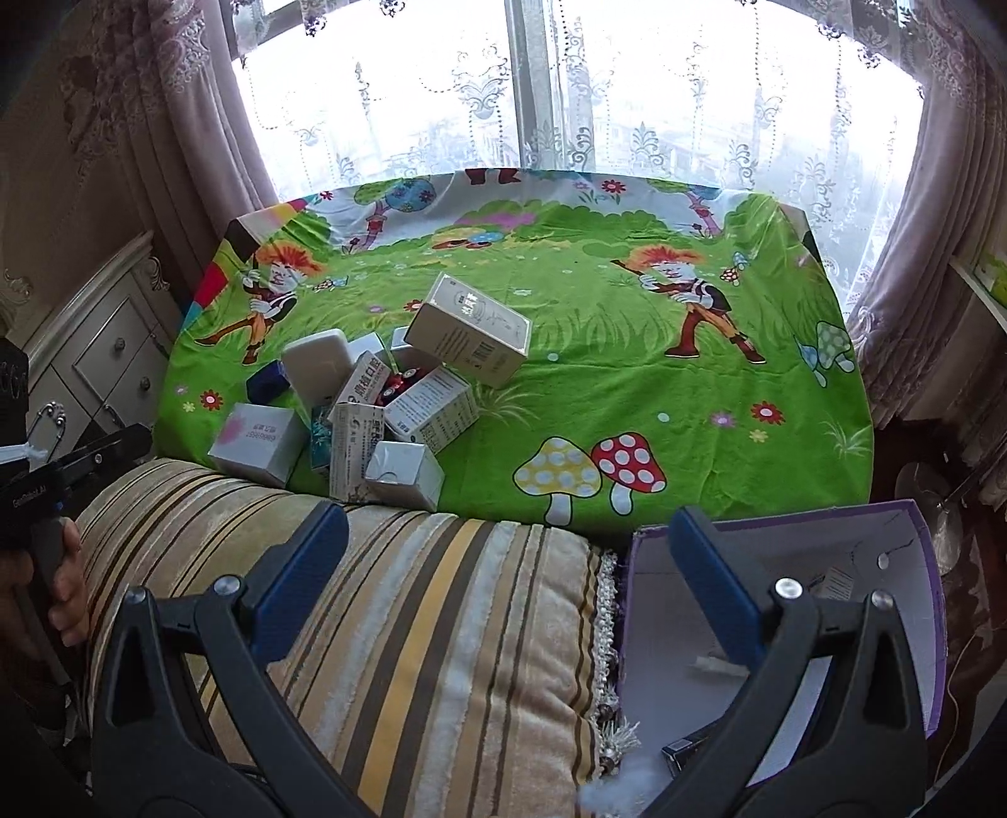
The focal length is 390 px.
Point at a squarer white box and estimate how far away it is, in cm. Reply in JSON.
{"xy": [435, 410], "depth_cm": 28.7}
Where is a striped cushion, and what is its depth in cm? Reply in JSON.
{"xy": [438, 671], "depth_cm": 13.0}
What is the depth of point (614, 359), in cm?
36.6
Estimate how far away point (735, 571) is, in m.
0.071
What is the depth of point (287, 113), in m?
0.602
